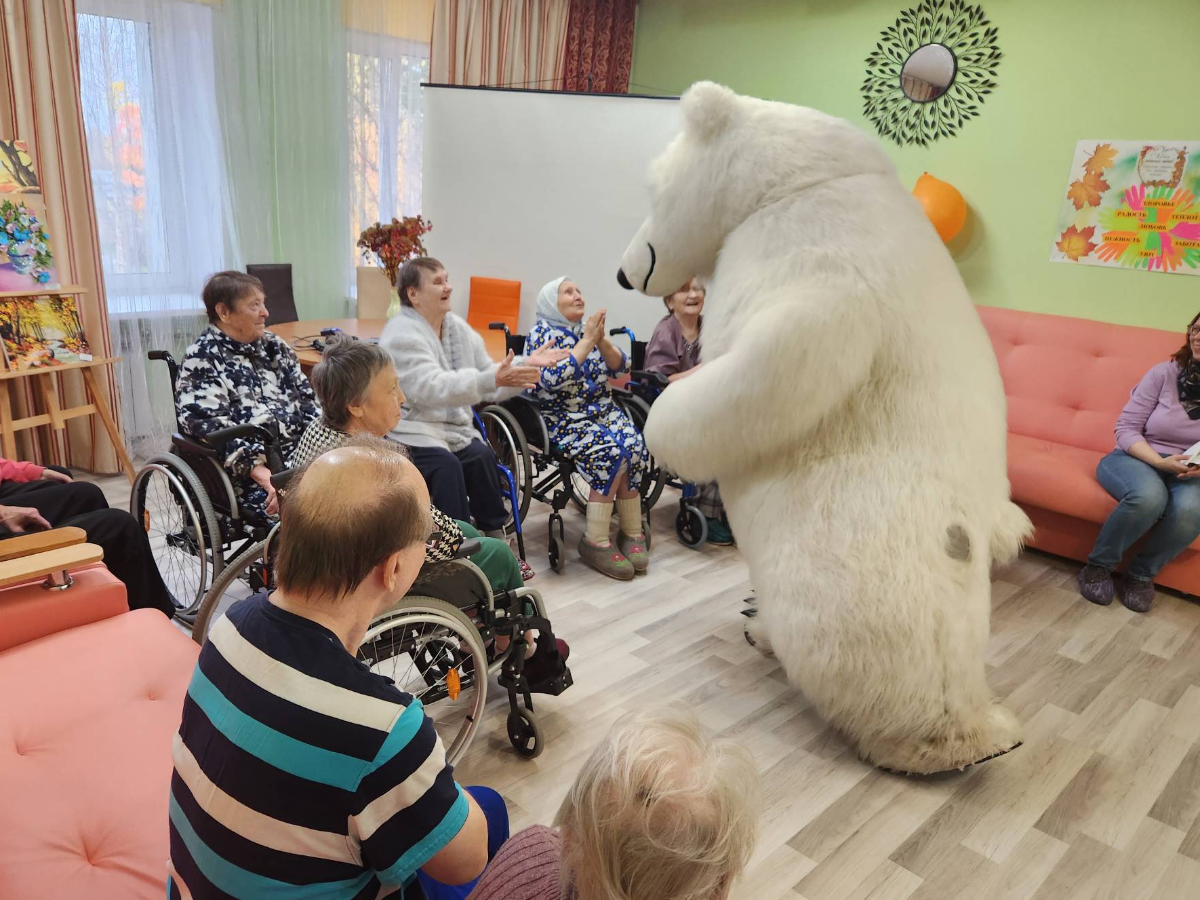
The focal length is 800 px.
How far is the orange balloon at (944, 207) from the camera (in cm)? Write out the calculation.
Opposite edges: (923, 173), (959, 233)
Actual span ~ 32.5 cm
Apparent span = sqrt((959 - 923)**2 + (233 - 173)**2) = 70 px
Distance = focal length * actual span / apparent span = 800 * 32.5 / 70 = 371.4 cm
